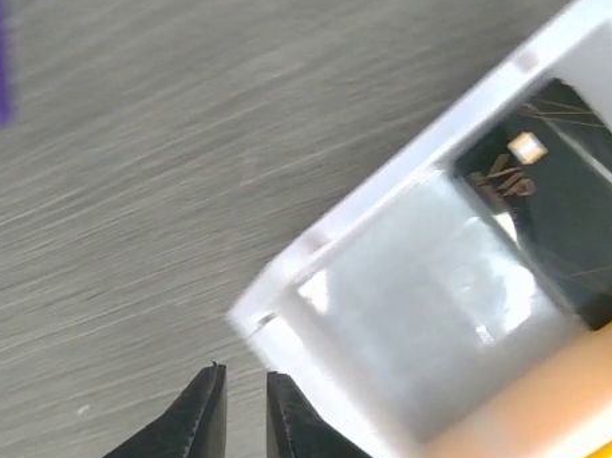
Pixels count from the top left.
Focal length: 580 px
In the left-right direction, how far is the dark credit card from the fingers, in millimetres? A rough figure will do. right by 139 mm
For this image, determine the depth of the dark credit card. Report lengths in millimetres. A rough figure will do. about 235 mm
